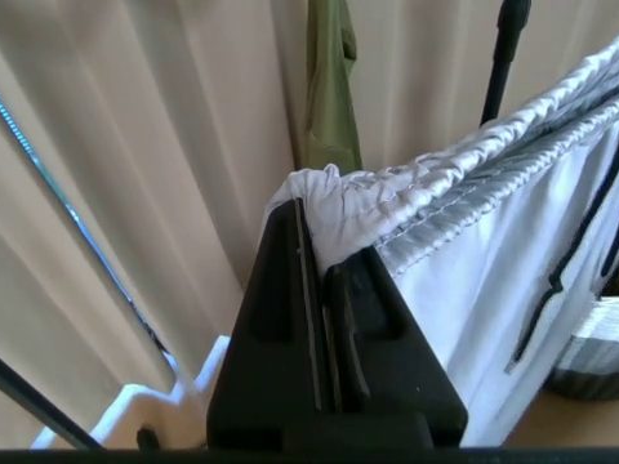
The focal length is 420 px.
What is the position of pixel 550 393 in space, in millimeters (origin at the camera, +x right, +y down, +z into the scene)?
(553, 374, 999)

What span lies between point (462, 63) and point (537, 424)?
78.6cm

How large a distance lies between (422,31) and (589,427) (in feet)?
2.955

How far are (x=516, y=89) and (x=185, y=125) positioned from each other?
0.701m

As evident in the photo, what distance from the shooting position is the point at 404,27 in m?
0.664

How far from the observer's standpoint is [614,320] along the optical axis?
2.346ft

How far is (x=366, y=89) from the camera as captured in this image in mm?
709

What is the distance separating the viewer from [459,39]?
2.428 ft

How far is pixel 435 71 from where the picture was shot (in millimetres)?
759

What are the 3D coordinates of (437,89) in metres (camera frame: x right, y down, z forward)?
(0.236, -0.264, 0.791)

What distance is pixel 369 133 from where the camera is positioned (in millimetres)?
778

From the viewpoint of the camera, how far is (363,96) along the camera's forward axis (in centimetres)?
71.3

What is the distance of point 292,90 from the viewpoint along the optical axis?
2.396ft

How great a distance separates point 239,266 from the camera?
0.956 m

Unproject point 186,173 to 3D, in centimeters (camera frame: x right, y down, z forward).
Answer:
(-21.7, -10.4, 72.3)

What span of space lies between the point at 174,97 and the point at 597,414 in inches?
43.13
